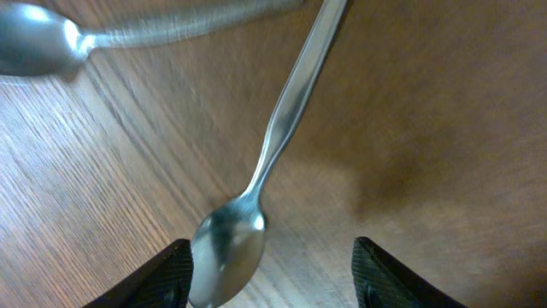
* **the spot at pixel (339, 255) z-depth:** 11.2 cm
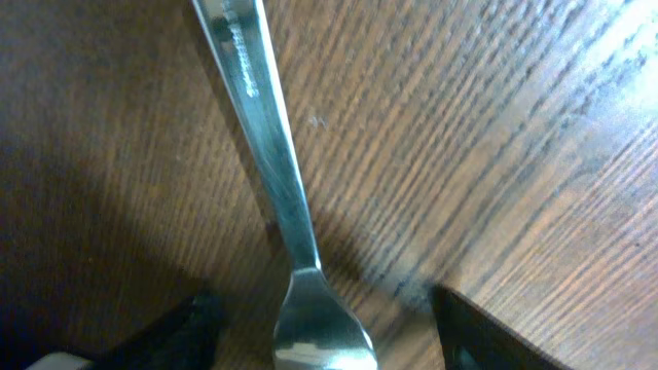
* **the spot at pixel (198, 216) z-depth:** 8.9 cm
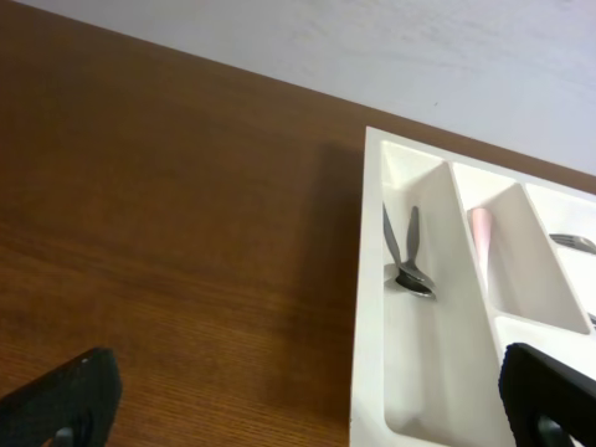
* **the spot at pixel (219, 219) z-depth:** 34.1 cm
